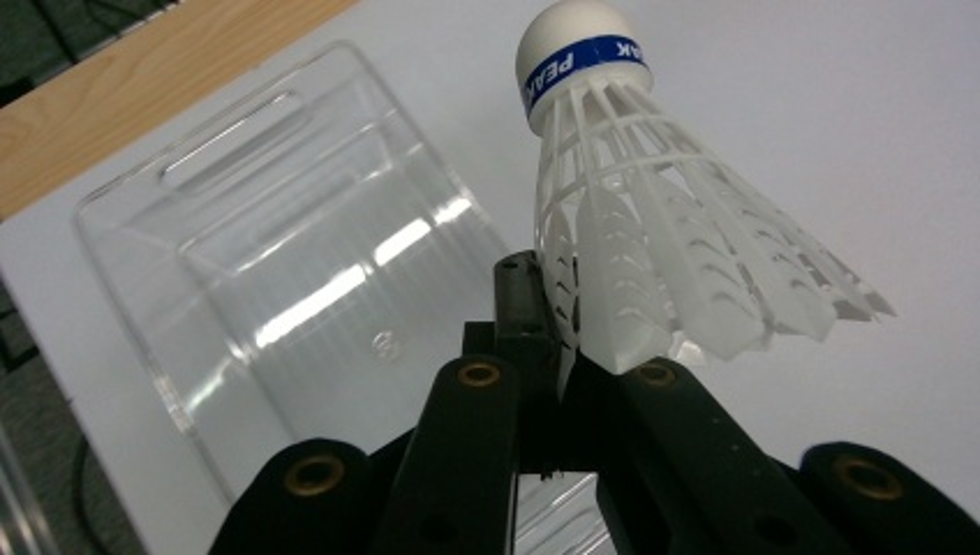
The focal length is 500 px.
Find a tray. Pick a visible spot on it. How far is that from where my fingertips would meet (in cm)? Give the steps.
Where the fingertips would meet: at (535, 306), depth ~ 11.2 cm
Tray: at (266, 267), depth ~ 30.0 cm
Ahead = object depth - fingertip depth = 30.0 - 11.2 = 18.8 cm
Right of the fingertips ~ -14.3 cm
Down from the fingertips ~ -1.2 cm
Total distance = sqrt(ahead**2 + right**2 + down**2) = sqrt(18.8**2 + (-14.3)**2 + (-1.2)**2) = 23.7 cm
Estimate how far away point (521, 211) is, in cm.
30.5
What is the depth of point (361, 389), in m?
0.285
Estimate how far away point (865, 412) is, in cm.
27.8
